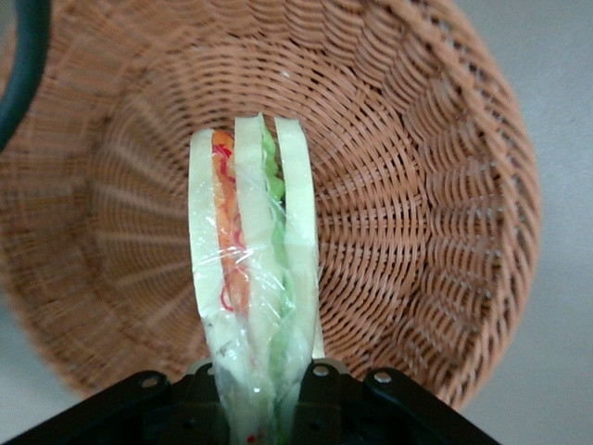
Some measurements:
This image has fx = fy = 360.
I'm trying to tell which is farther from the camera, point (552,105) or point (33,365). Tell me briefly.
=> Point (33,365) is the more distant one.
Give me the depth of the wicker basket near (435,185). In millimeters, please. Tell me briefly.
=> Its depth is about 191 millimetres.
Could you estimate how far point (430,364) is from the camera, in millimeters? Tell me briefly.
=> Looks like 192 millimetres.
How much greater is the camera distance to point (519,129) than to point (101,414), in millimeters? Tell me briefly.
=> The gap is 49 millimetres.
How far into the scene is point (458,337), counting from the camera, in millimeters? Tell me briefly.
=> 182 millimetres, roughly.
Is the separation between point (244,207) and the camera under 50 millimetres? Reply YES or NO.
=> NO.
